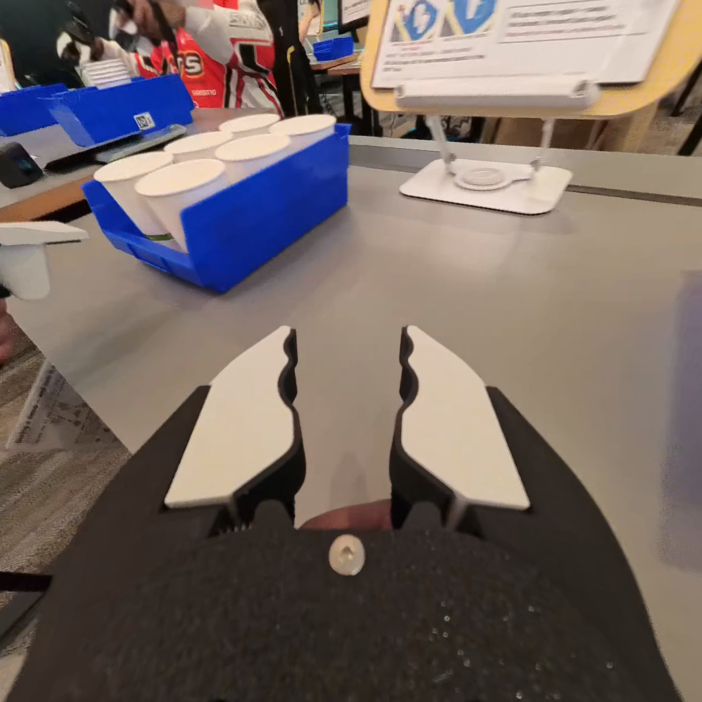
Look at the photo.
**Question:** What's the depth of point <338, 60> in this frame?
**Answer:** Its depth is about 2334 millimeters.

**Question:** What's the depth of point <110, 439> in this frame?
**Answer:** Its depth is about 664 millimeters.

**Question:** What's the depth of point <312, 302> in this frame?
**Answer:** Its depth is about 322 millimeters.

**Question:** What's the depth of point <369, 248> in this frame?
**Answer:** Its depth is about 382 millimeters.

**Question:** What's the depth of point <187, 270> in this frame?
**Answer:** Its depth is about 312 millimeters.

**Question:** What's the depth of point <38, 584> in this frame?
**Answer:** Its depth is about 599 millimeters.

